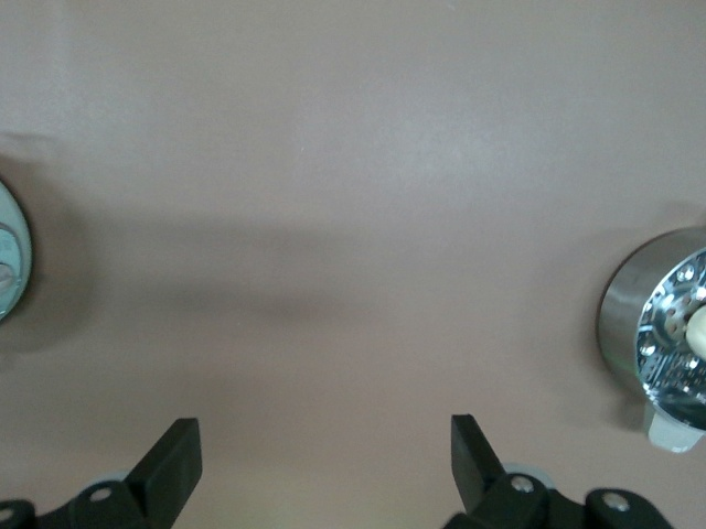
Is the steamer pot at (651, 331) further away from the camera than the steel pot at (9, 265)? Yes
Compute the depth of the spot at (87, 260) in camera coordinates. Roughly 55.3 centimeters.
Camera-to-spot at (44, 402) range? Approximately 59.2 centimeters.
The spot at (429, 417) closer than 80 centimeters to the lens? Yes
Find the real distance, not the image one, between the spot at (87, 260) and the steel pot at (9, 265). Roughly 8.4 centimeters.
How far away does the spot at (250, 497) sit from the point where this was shot? I'd say 61.6 centimeters.
For the spot at (548, 498) and the spot at (223, 463), whose distance to the camera is larger? Probably the spot at (223, 463).
